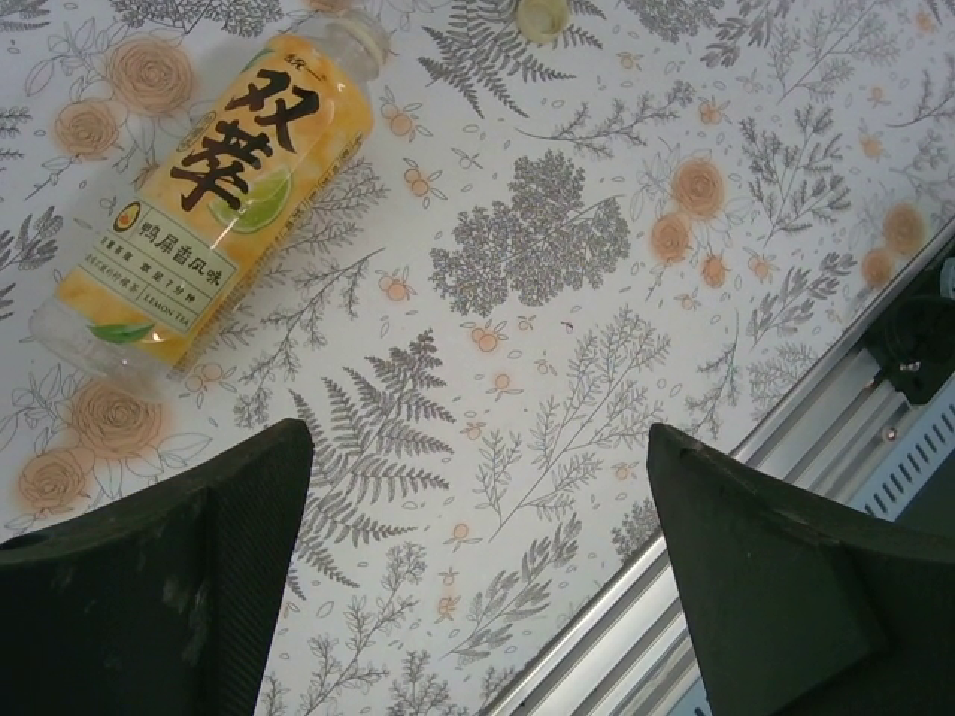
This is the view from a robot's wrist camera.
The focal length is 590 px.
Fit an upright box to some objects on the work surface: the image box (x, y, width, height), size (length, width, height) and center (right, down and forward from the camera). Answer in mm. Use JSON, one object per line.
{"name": "yellow plastic bottle", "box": [30, 10, 358, 390], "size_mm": [209, 58, 63], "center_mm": [-109, -80, 277]}

